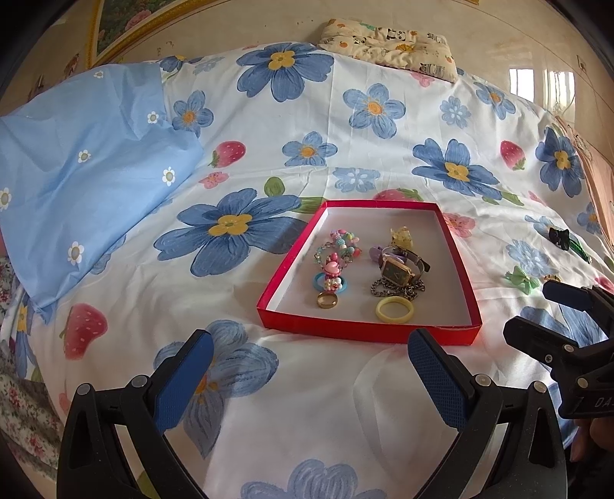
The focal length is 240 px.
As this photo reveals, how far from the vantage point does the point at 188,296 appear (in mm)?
260

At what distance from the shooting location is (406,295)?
23.9 centimetres

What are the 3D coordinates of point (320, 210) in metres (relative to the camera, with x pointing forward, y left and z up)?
(0.411, -0.017, 0.091)

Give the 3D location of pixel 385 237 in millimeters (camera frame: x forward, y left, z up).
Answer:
(352, -115, 39)

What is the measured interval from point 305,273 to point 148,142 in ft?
2.014

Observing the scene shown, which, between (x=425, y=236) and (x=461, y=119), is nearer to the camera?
(x=425, y=236)

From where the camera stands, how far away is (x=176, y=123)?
1.944 ft

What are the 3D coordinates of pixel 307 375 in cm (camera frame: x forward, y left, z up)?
(15.5, 0.3, -8.1)

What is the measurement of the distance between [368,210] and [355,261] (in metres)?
0.155

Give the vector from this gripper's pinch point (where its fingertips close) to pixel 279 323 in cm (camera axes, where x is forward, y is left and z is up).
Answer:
(8.8, 3.0, -2.3)

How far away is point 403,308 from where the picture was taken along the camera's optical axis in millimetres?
230

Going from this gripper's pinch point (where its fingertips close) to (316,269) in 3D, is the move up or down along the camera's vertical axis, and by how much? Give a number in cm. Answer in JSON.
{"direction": "up", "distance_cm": 2.6}

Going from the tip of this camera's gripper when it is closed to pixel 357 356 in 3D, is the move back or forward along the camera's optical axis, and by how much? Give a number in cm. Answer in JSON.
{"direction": "forward", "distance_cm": 4.2}

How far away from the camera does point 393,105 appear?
0.531 meters

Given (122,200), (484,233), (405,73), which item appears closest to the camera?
(484,233)

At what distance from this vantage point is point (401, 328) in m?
0.181

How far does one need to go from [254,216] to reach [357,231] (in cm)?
19.2

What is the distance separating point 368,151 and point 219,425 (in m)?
0.660

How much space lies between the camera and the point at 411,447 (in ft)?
0.354

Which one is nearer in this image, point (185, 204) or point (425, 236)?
point (425, 236)

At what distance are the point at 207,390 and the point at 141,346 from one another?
126 mm

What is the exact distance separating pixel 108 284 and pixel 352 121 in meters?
0.668

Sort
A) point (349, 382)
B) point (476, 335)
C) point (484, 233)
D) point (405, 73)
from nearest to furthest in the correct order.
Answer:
point (349, 382), point (476, 335), point (484, 233), point (405, 73)

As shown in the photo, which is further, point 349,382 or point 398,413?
point 349,382

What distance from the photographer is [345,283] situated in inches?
10.86

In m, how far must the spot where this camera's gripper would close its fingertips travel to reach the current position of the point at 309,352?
0.060

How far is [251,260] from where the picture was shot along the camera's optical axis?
324 mm
